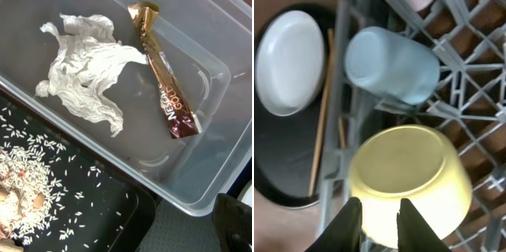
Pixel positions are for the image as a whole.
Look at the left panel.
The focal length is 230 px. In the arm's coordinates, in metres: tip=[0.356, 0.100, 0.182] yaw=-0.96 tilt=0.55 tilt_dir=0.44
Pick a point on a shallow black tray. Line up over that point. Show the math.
Shallow black tray: at (91, 211)
Going straight down, the gripper lands at: (88, 167)
Offset right in the picture ≈ 0.004 m
Offset up in the picture ≈ -0.053 m
Picture right, in the arm's axes = (cos(yaw), sin(yaw)) = (cos(-0.96), sin(-0.96)) = (0.574, -0.819)
Picture up, in the arm's axes = (-sin(yaw), cos(yaw)) = (0.819, 0.574)
Move = offset right · picture right + offset up · picture up = 0.004 · (0.574, -0.819) + (-0.053) · (0.819, 0.574) = (-0.041, -0.034) m
New position = tip + move = (0.356, 0.100) + (-0.041, -0.034) = (0.315, 0.066) m
Distance to move = √((-0.041)² + (-0.034)²) = 0.053 m
Lined up already (within 0.02 m)? 0.053 ≥ 0.02, so no
